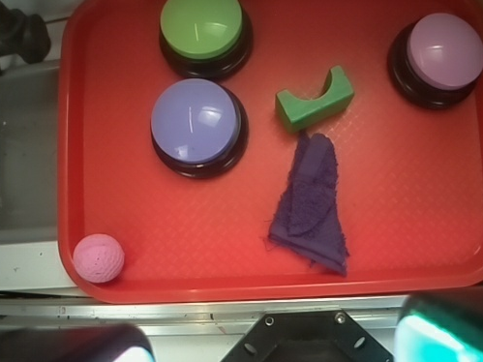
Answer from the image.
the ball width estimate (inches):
1.6
